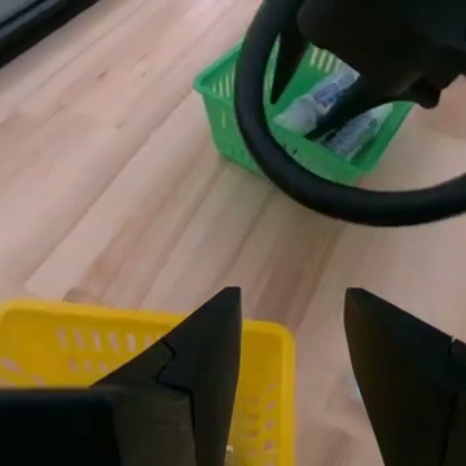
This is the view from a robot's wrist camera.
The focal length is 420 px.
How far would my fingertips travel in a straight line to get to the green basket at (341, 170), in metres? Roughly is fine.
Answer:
approximately 0.13 m
